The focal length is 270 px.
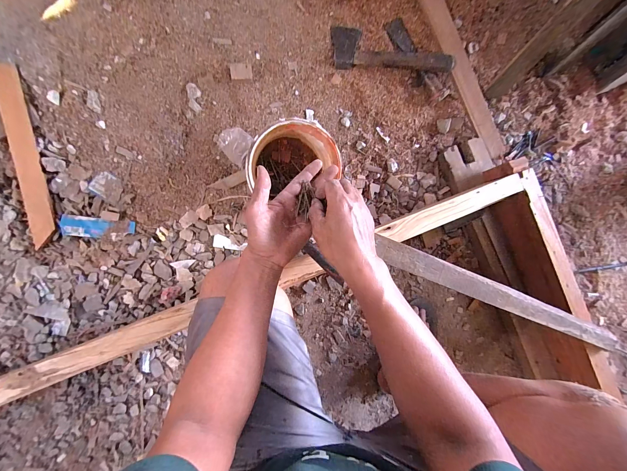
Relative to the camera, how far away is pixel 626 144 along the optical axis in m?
0.826

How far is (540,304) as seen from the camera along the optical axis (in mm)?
629

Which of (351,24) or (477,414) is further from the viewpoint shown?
(351,24)

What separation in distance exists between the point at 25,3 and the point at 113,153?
0.350m

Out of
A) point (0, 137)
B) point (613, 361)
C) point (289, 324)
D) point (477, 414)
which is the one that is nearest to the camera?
point (477, 414)

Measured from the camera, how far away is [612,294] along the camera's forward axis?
2.730ft

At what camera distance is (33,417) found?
25.46 inches

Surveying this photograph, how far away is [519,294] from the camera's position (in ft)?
2.023

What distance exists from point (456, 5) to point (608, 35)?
40.1 cm

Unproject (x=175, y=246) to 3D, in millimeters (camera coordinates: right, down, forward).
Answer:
(-350, 28, 671)

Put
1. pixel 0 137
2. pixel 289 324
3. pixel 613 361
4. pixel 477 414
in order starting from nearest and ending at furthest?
pixel 477 414, pixel 289 324, pixel 0 137, pixel 613 361

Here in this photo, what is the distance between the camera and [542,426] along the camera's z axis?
342 mm

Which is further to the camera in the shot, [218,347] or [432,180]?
[432,180]

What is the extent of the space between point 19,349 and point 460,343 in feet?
3.763

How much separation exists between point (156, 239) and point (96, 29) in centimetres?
49.4

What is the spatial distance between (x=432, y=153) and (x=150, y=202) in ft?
2.541

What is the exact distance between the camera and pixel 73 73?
614mm

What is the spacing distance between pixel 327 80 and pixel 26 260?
87.0 cm

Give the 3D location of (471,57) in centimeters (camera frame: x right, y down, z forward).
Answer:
(45.5, -51.4, 76.6)

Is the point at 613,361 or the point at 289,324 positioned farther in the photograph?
the point at 613,361

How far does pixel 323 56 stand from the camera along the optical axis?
690mm

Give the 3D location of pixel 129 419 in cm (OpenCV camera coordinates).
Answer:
(-46.0, 46.0, 66.3)

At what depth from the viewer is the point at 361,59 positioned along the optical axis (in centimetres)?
70.5
